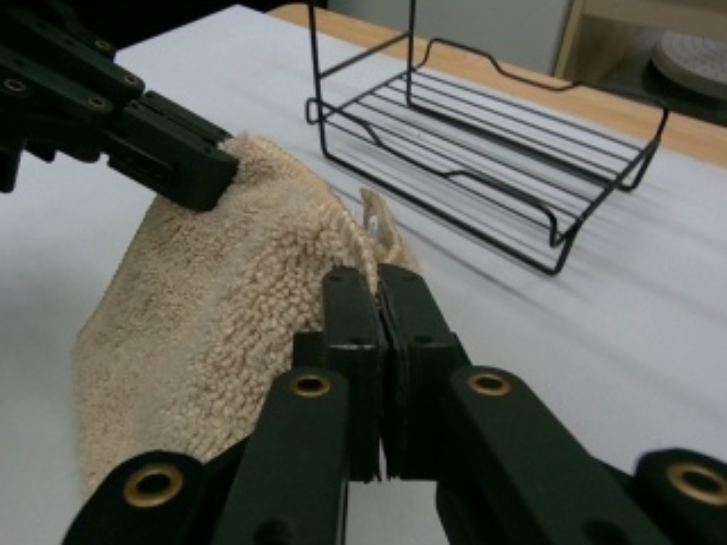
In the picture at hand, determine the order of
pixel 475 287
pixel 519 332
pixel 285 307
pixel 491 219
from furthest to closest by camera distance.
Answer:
pixel 491 219 → pixel 475 287 → pixel 519 332 → pixel 285 307

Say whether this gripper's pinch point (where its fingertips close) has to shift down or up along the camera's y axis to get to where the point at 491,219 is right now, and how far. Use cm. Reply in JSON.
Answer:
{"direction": "up", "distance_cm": 4.2}

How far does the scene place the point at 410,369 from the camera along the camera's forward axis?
3.04 inches

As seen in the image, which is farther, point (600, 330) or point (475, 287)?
point (475, 287)

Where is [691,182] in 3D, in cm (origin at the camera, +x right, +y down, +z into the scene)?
(22.8, -6.3, 36.2)

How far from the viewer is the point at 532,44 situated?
1.447 metres

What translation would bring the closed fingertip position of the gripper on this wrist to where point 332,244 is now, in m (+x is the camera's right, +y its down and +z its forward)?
(-0.008, -0.014, 0.015)

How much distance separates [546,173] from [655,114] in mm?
169

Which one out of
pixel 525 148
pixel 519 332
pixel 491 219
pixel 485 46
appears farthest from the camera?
pixel 485 46

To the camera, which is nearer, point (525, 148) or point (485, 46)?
point (525, 148)

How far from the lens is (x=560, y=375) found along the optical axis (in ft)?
0.836

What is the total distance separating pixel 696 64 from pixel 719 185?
1.547 metres

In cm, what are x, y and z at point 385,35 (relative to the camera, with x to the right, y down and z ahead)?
(2.5, -28.4, 59.3)

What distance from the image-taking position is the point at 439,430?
7.8 cm

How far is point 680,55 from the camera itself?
1.621 meters

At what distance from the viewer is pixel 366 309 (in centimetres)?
8.9

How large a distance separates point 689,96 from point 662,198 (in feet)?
5.323

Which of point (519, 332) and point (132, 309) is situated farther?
point (519, 332)

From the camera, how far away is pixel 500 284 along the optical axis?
297 mm

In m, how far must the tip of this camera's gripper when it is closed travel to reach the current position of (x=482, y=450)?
0.058

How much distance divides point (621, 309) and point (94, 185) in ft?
1.233

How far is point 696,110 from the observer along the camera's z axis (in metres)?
1.587

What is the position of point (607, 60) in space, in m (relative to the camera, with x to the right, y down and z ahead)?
(0.814, -0.713, 1.714)

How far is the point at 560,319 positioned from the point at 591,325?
16 millimetres

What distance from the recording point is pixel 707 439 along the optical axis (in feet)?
0.763

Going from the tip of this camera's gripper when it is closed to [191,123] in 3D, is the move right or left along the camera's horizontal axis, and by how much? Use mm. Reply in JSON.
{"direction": "left", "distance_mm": 60}

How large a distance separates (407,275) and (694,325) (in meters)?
0.238
